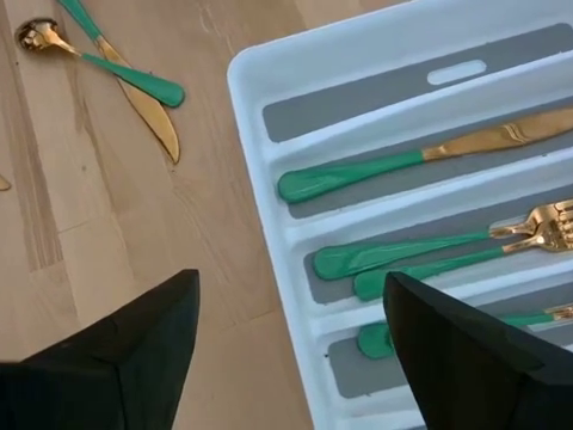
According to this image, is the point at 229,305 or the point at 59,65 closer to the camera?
the point at 229,305

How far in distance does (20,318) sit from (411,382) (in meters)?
0.276

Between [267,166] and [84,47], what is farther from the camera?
[84,47]

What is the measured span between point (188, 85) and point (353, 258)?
0.601ft

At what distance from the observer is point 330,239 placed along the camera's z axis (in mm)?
256

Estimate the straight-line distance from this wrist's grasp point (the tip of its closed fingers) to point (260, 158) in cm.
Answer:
15.6

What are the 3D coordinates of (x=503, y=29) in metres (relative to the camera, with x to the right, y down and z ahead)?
(0.154, -0.133, 0.289)

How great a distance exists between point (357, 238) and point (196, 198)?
11.6 cm

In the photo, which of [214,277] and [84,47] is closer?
[214,277]

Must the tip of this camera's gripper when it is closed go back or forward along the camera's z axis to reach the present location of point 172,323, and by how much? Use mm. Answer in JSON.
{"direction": "back", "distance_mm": 32}

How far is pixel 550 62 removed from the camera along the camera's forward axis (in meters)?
0.254

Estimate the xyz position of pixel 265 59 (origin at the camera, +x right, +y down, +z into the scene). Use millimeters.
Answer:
(-14, -102, 255)

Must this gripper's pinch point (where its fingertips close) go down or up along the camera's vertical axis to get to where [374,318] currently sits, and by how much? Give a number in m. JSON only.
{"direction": "down", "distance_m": 0.044}

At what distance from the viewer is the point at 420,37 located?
27.6 centimetres

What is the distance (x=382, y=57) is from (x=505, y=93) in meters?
0.085

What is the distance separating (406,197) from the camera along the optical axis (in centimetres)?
25.2

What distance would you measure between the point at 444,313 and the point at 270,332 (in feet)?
0.609

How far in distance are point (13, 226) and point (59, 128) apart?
0.084m

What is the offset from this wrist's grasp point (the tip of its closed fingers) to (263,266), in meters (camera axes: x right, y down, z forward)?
(-0.018, 0.016, 0.154)

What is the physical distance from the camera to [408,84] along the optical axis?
28.9 cm

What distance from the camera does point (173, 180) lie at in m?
0.281

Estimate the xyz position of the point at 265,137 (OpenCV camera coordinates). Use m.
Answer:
(-0.016, -0.056, 0.283)

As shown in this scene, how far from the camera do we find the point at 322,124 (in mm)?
285

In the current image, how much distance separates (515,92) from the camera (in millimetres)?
270

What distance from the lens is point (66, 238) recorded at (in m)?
0.273
